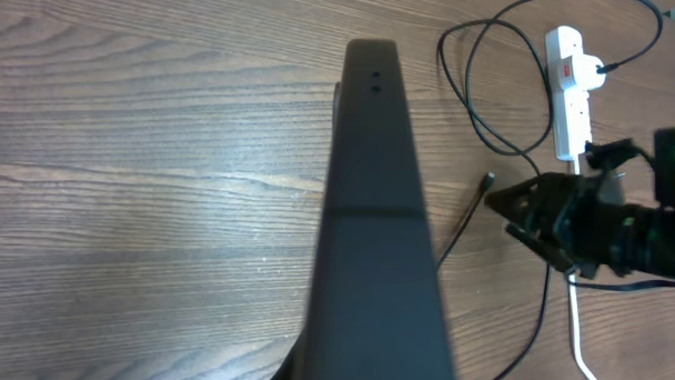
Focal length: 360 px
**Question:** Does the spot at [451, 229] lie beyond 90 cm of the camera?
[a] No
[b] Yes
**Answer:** [a]

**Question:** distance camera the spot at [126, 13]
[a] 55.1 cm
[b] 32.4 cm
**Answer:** [b]

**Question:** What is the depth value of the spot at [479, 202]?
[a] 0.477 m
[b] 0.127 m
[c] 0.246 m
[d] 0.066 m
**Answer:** [a]

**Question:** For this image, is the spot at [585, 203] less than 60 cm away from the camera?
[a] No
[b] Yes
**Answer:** [b]

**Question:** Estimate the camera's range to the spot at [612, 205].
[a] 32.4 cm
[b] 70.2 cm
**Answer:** [a]

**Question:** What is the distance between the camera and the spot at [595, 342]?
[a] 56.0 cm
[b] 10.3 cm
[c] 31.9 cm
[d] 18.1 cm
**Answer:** [a]

